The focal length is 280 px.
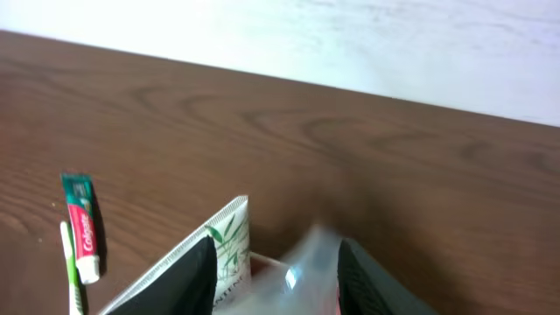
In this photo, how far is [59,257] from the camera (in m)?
0.323

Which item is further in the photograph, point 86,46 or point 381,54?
point 86,46

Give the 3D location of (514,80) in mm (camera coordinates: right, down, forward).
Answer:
(337, -108, 398)

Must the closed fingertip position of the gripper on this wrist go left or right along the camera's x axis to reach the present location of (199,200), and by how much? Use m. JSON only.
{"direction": "left", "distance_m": 0.101}

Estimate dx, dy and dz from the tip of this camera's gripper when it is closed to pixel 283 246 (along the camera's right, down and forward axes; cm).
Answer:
(0.8, 7.2, 24.2)

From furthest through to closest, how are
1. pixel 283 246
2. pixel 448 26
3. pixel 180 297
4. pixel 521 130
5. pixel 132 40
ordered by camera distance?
1. pixel 132 40
2. pixel 521 130
3. pixel 448 26
4. pixel 283 246
5. pixel 180 297

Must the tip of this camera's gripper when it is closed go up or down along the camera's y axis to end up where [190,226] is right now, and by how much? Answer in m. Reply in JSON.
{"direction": "down", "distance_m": 0.051}

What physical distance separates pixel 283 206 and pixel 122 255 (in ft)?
0.652

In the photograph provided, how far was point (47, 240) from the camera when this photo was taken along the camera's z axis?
0.335m

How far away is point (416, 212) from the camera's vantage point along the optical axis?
0.365m

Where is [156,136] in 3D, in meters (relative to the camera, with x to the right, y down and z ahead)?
(-0.183, -0.030, 0.429)

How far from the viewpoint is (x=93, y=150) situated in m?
0.412

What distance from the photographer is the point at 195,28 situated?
467mm

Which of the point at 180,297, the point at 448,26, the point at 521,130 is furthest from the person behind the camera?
the point at 521,130

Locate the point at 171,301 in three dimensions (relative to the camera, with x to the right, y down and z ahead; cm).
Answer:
(-2.2, 3.0, 5.9)

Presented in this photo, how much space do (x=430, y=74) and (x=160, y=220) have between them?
0.433 m

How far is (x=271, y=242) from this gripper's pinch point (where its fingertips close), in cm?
25.3

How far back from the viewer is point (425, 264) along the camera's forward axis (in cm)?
32.7

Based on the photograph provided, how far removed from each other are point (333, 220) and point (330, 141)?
127 mm

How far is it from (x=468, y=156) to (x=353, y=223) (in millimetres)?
216

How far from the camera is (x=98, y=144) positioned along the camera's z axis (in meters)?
0.418

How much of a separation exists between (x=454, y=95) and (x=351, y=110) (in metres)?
0.161

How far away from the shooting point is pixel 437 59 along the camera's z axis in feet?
1.321

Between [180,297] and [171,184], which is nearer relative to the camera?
[180,297]

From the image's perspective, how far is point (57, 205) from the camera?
1.185 ft

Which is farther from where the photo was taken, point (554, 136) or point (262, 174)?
point (554, 136)

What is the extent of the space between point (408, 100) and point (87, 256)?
1.642ft
